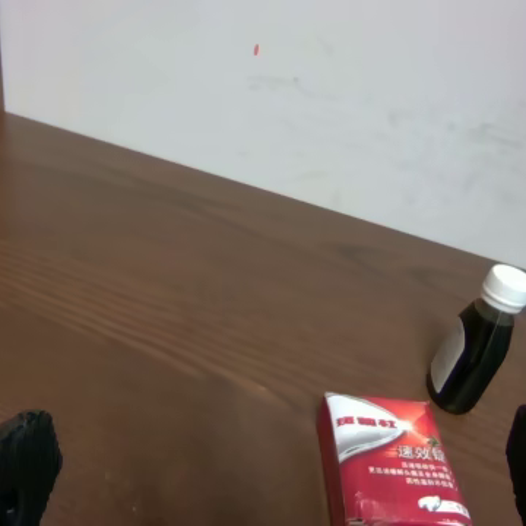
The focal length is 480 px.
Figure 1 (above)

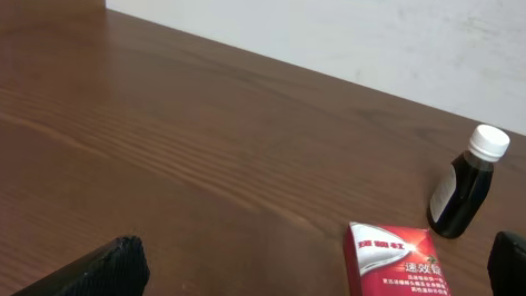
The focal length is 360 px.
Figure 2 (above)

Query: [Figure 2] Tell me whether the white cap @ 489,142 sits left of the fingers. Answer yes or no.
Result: No
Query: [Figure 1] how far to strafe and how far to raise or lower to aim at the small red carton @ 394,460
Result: Right 2.7 inches, down 5.4 inches
